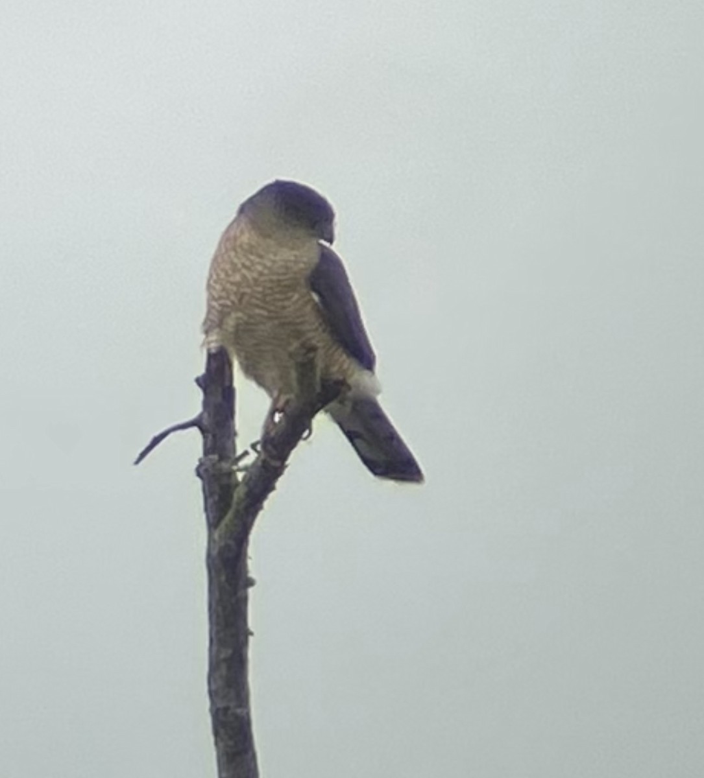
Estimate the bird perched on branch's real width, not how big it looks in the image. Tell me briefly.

I'd estimate 0.14 m.

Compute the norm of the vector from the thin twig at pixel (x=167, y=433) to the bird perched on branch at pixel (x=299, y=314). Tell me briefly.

Roughly 0.30 m in a straight line.

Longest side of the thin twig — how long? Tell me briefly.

It measures roughly 0.07 m.

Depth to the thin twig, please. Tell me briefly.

It's about 1.55 m away.

